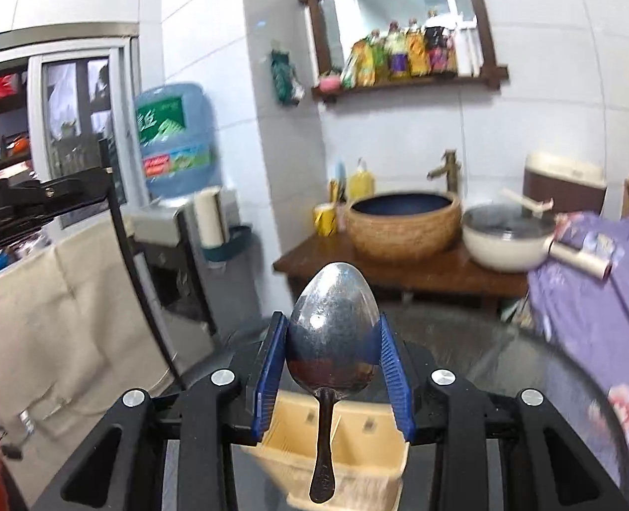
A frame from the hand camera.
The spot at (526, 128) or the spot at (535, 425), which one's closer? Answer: The spot at (535, 425)
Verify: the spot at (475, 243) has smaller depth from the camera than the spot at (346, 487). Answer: Nope
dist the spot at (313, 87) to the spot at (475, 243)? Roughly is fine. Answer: 90 centimetres
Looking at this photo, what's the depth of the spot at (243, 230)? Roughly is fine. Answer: 102 centimetres
